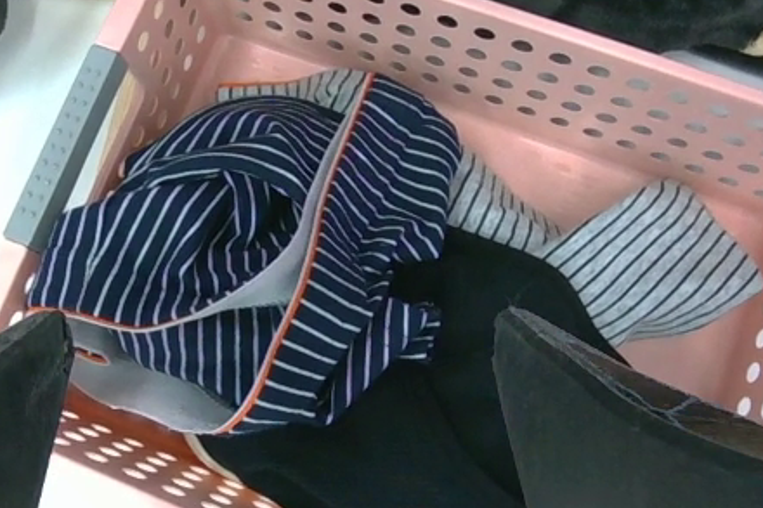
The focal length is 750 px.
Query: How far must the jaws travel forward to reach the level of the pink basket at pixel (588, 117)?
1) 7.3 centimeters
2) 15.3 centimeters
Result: 2)
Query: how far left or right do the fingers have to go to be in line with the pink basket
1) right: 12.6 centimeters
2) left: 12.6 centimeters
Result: 1)
